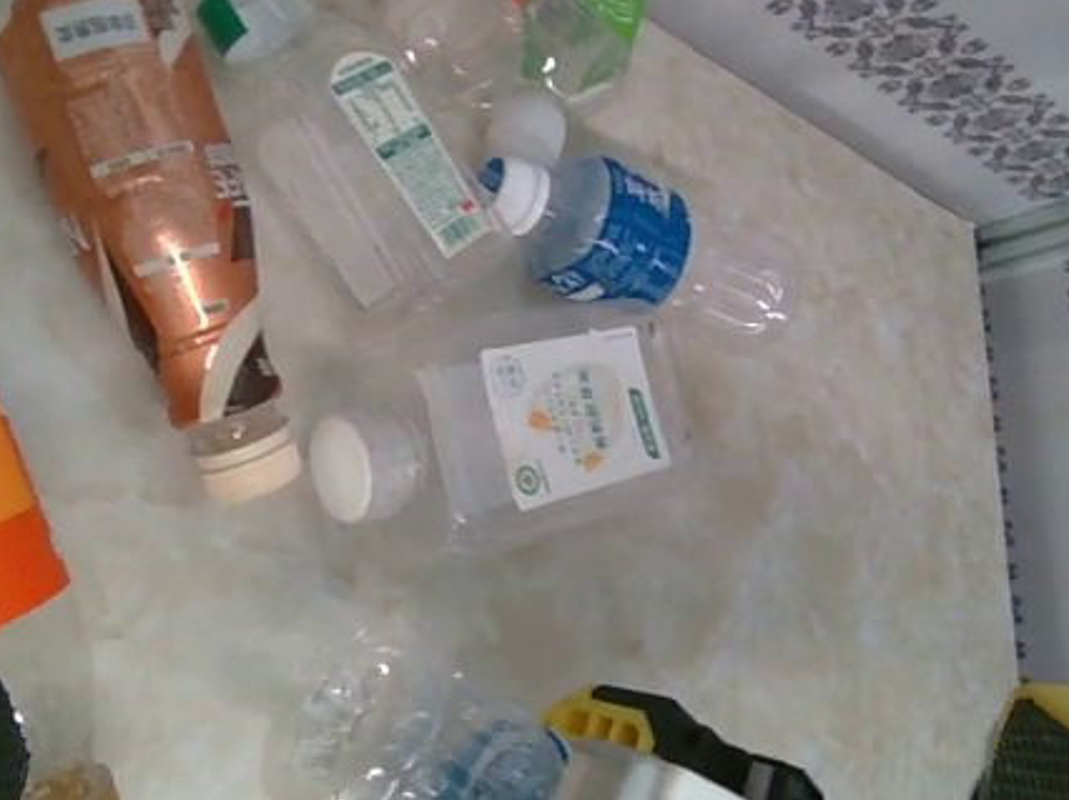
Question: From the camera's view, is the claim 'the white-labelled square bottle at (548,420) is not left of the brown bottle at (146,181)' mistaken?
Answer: no

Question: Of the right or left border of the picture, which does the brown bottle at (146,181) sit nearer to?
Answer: left

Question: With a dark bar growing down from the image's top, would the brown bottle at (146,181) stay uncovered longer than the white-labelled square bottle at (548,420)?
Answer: no

